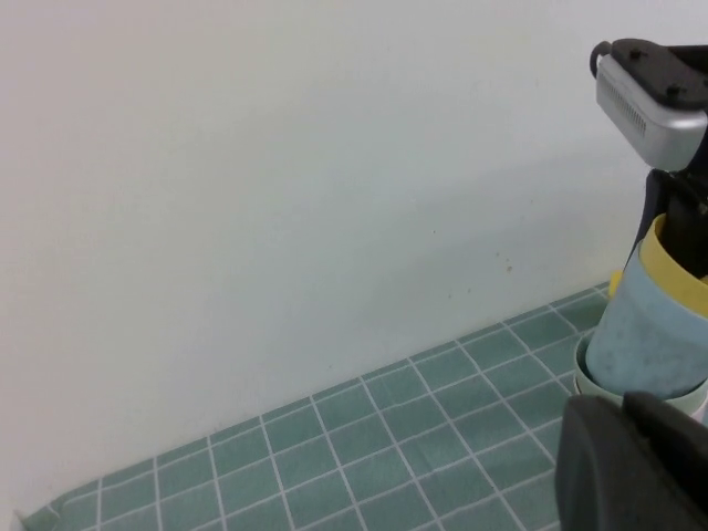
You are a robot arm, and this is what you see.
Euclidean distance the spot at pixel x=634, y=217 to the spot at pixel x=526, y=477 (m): 0.30
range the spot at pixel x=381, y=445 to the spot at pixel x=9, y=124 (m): 0.37
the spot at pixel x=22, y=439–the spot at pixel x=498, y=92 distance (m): 0.49
